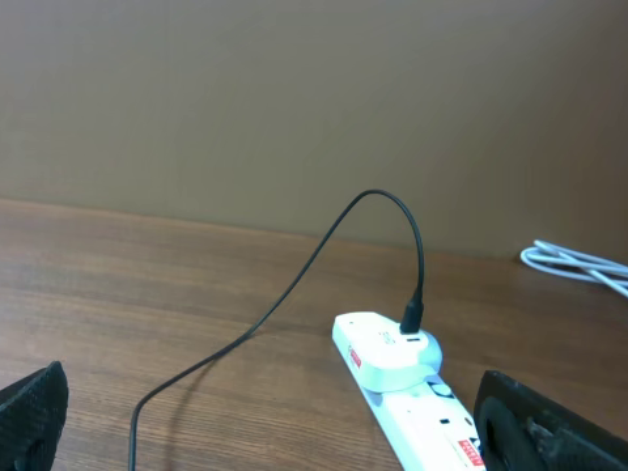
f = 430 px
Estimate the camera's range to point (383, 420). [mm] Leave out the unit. 325
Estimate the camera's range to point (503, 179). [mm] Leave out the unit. 602
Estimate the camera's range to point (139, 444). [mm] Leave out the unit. 285
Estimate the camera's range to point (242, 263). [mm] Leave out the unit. 535
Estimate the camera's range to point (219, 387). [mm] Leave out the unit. 342
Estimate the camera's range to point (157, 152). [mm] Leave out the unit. 599
